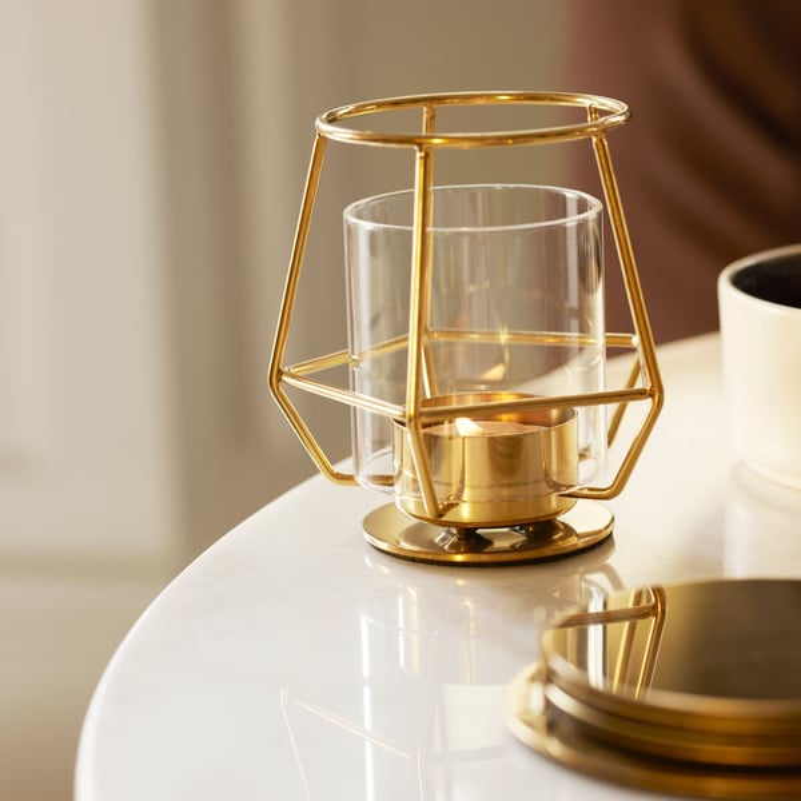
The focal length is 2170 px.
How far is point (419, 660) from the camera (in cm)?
43.4
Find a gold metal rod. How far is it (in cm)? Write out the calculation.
Location: (637, 318)
Edges: (592, 107), (621, 489)
Size in pixels = sqrt((621 - 592)^2 + (489 - 107)^2) = 383 px
Physical size: about 8.4 cm
Distance = focal length * physical size / size in pixels = 2170 * 8.4 / 383 = 47.6 cm
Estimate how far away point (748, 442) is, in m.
0.531
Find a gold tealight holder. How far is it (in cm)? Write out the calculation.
Location: (478, 345)
Edges: (454, 96), (494, 561)
Size in pixels = sqrt((494 - 454)^2 + (561 - 96)^2) = 467 px
Physical size: about 10.6 cm
Distance = focal length * physical size / size in pixels = 2170 * 10.6 / 467 = 49.3 cm
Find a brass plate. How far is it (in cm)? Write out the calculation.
Location: (489, 541)
Edges: (366, 538), (609, 533)
Size in pixels = sqrt((609 - 366)^2 + (538 - 533)^2) = 243 px
Physical size: about 5.4 cm
Distance = focal length * physical size / size in pixels = 2170 * 5.4 / 243 = 48.2 cm
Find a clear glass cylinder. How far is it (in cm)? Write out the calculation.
Location: (481, 337)
Edges: (481, 187), (481, 521)
Size in pixels = 521 - 187 = 334 px
Physical size: about 7.6 cm
Distance = focal length * physical size / size in pixels = 2170 * 7.6 / 334 = 49.4 cm
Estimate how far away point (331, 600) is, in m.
0.464
